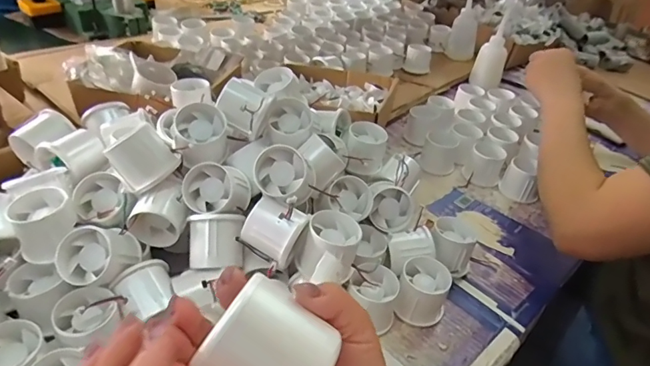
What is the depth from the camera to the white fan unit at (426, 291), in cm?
48.1
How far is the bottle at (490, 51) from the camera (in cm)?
98.5
